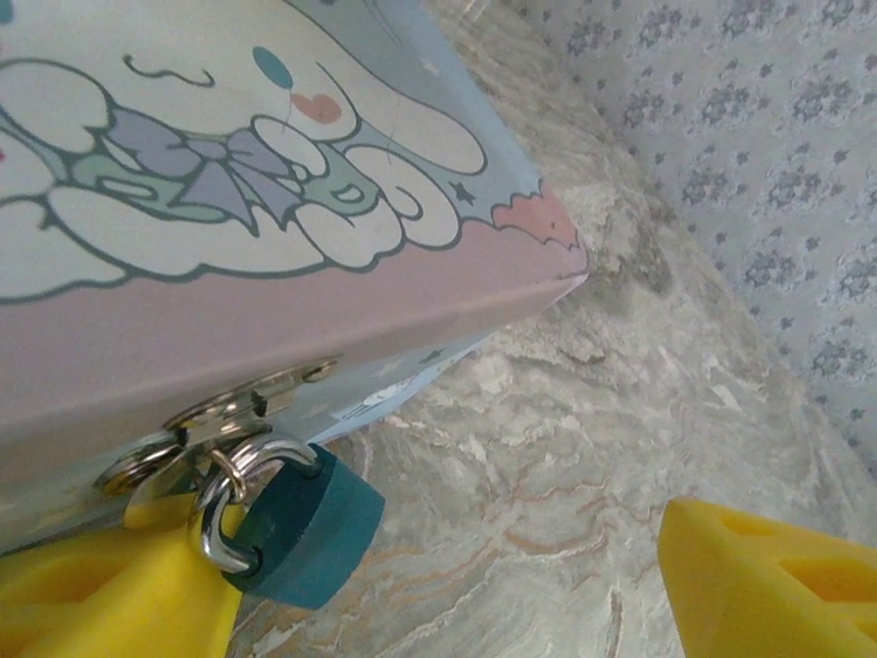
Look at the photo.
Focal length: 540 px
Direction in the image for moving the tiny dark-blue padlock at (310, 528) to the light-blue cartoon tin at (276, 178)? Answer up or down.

Up

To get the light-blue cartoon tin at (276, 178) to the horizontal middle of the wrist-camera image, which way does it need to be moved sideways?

Right

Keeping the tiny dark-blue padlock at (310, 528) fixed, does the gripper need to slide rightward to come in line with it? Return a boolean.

False

